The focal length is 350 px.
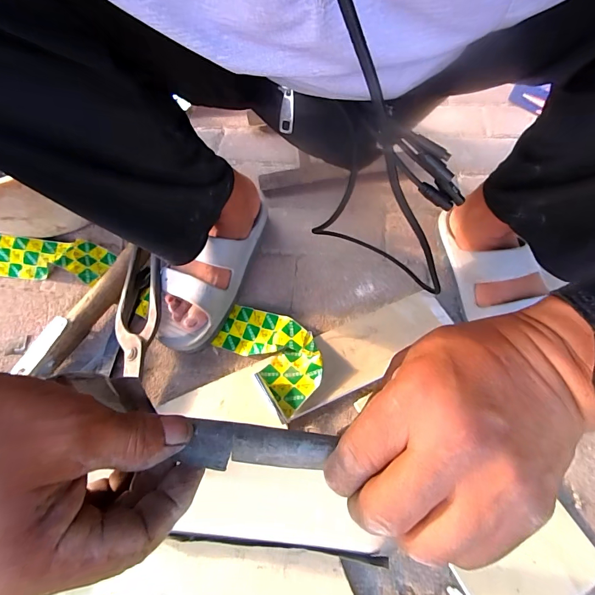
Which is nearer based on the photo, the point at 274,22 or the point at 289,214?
the point at 274,22

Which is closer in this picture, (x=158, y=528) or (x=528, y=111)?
(x=158, y=528)

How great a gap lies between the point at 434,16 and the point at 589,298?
14.4cm

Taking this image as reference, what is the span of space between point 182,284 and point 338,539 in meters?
0.346

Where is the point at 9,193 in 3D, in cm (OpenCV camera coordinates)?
(-38.3, -13.8, 46.6)

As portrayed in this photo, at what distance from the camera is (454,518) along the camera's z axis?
144 millimetres

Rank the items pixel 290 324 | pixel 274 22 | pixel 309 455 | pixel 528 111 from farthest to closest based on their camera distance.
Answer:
pixel 528 111 → pixel 290 324 → pixel 309 455 → pixel 274 22

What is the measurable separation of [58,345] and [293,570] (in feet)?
1.285

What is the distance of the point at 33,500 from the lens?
0.427 feet

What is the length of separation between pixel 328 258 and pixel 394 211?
0.477ft

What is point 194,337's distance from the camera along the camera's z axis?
47.8cm

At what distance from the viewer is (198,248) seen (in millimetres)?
424

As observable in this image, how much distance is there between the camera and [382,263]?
541 millimetres

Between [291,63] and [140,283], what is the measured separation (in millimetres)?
436

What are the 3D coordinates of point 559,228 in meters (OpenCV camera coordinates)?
(0.260, -0.069, 0.349)

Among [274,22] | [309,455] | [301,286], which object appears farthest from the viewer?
[301,286]

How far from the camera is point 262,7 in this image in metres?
0.144

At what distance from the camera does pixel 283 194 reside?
0.620 m

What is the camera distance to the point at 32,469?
0.132 metres

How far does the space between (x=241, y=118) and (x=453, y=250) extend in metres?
0.495

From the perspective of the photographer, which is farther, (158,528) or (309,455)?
(309,455)

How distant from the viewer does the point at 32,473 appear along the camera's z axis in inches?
5.19

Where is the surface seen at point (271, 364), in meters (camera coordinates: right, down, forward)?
(-0.034, 0.088, 0.463)
